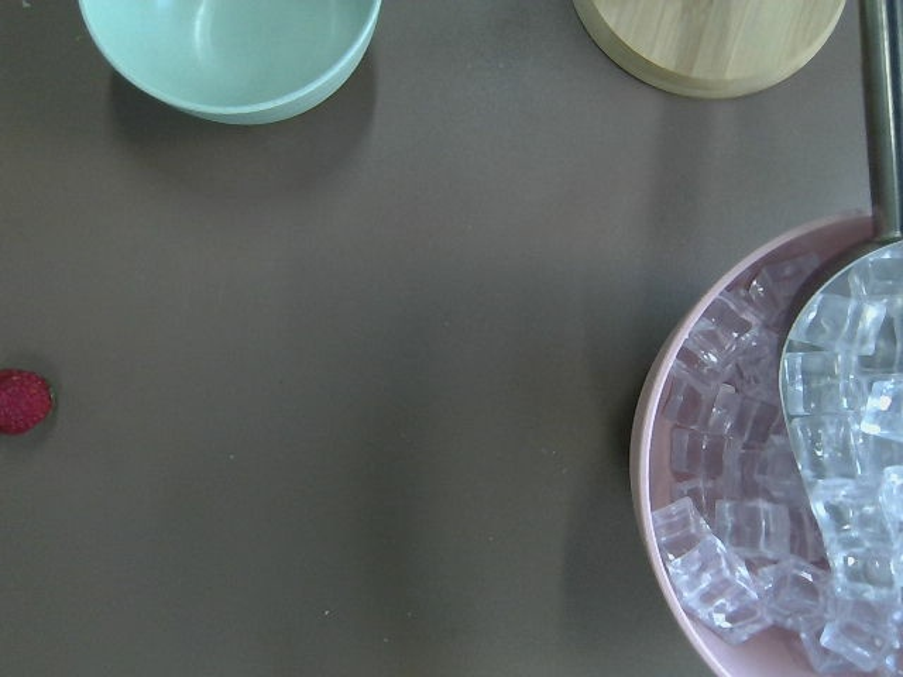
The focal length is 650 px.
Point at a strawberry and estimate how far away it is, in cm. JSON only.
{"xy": [26, 398], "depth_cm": 30.2}
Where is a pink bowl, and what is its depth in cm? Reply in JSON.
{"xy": [766, 655], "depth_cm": 27.2}
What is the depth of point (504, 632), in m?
0.320
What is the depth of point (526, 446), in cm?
32.7
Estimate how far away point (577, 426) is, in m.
0.328
